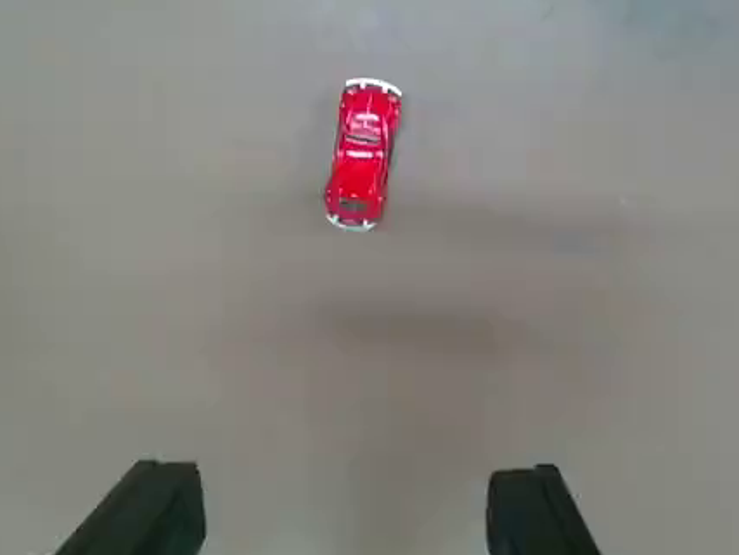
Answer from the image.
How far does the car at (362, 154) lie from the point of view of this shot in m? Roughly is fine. About 0.49 meters.
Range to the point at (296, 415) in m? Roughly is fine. About 0.60 meters.
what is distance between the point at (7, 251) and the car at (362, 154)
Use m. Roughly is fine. About 0.32 meters.
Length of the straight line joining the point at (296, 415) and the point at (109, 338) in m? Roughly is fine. About 0.18 meters.
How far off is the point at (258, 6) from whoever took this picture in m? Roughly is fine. About 0.50 meters.
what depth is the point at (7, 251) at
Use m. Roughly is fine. About 0.57 meters.
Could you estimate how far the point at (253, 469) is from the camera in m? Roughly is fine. About 0.61 meters.
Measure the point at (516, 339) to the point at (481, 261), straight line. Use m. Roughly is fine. About 0.07 meters.
